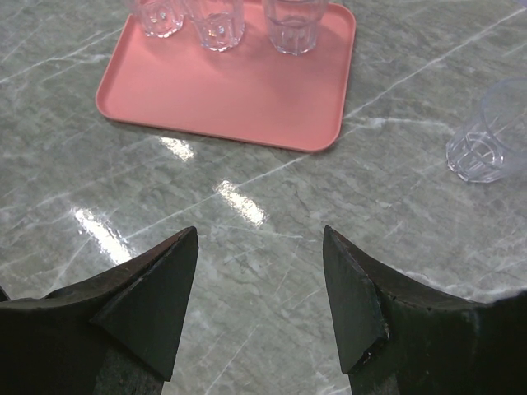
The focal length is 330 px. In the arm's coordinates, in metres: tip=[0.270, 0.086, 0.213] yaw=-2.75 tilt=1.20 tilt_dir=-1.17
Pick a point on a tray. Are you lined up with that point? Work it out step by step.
Tray: pixel (223, 91)
Going straight down, the gripper lands at: (275, 274)
Error right in the image ≈ -0.064 m
Error up in the image ≈ 0.225 m
Image right, in the arm's axes = (cos(yaw), sin(yaw)) = (cos(-2.75), sin(-2.75)) = (-0.924, -0.382)
Image up, in the arm's axes = (-sin(yaw), cos(yaw)) = (0.382, -0.924)
Move = error right * image right + error up * image up = -0.064 * (-0.924, -0.382) + 0.225 * (0.382, -0.924) = (0.145, -0.183) m
New position = tip + move = (0.270, 0.086) + (0.145, -0.183) = (0.415, -0.097) m
Length of the move = sqrt(0.145^2 + (-0.183)^2) = 0.233 m
Lined up (within 0.02 m)? 0.233 >= 0.02, so no
